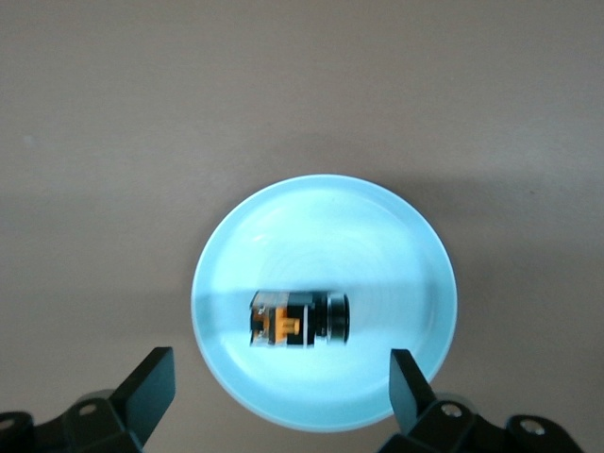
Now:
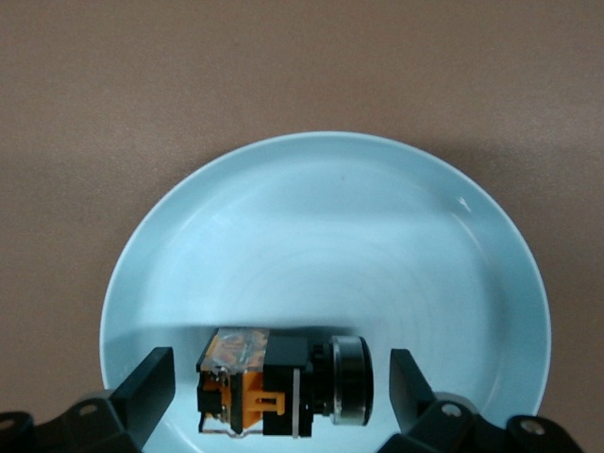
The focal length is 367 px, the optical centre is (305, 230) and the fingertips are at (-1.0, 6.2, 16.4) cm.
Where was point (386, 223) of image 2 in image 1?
[360, 226]
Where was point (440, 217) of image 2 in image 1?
[392, 223]
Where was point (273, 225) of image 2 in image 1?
[291, 228]
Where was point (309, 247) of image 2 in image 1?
[313, 241]
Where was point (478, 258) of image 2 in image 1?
[416, 247]
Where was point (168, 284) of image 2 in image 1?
[229, 264]
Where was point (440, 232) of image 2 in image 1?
[393, 232]
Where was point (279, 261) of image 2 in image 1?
[295, 250]
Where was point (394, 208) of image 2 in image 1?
[365, 217]
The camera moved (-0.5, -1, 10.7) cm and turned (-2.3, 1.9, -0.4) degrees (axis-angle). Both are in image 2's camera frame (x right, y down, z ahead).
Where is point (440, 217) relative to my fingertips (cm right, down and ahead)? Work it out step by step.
Same point in image 1: (392, 223)
Lens distortion: small
With the camera's turn undone = (392, 223) rotated by (2.3, -1.9, 0.4) degrees = (379, 209)
Parallax in x = 379 - 440 = -61 px
Pixels from centre = 379 - 305 = 74 px
Depth = (focal length * move right - pixels from centre * move ahead) / parallax = (367 * (-0.5) - 74 * 10.7) / (-61) = (-183.5 - 791.8) / (-61) = -975.3 / (-61) = 16.0 cm
Right of the camera = (x - centre x) * depth / focal length = (440 - 305) * 16.0 / 367 = 5.9 cm
Down from the camera = (y - centre y) * depth / focal length = (217 - 230) * 16.0 / 367 = -0.6 cm
Offset = (right, down, depth) - fingertips = (5.9, -0.6, 16.0) - (-1.0, 6.2, 16.4) = (6.9, -6.8, -0.4) cm
Between the fingers? no
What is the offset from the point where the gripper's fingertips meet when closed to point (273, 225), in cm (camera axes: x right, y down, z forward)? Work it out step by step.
Same point in image 1: (291, 228)
Lens distortion: small, but there's too little parallax to triangulate reliably
Depth ≈ 15.3 cm
Right of the camera = (x - centre x) * depth / focal length = (273 - 305) * 15.3 / 367 = -1.3 cm
Down from the camera = (y - centre y) * depth / focal length = (225 - 230) * 15.3 / 367 = -0.2 cm
Offset = (right, down, depth) - fingertips = (-1.3, -0.2, 15.3) - (-1.0, 6.2, 16.4) = (-0.3, -6.4, -1.1) cm
Between the fingers? no
